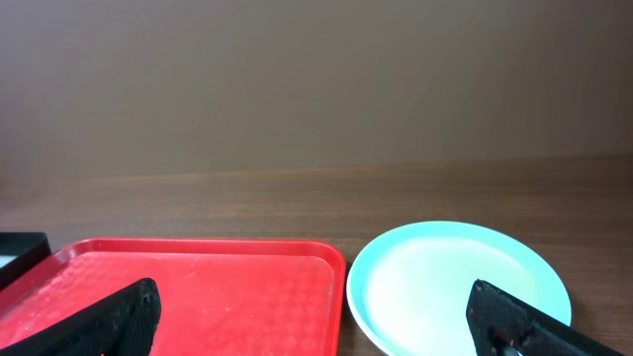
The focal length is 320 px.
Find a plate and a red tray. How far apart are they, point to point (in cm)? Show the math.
Plate: pixel (416, 270), depth ≈ 34.6 cm
Red tray: pixel (251, 292), depth ≈ 34.9 cm
Offset in the image plane ≈ 18.1 cm
Depth offset = 34.9 − 34.6 = 0.3 cm
Total distance = √(offset in the image plane² + depth offset²) = √(18.1² + 0.3²) = 18.1 cm
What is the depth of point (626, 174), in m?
0.478
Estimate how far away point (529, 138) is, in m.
0.554
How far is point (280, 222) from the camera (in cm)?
47.5
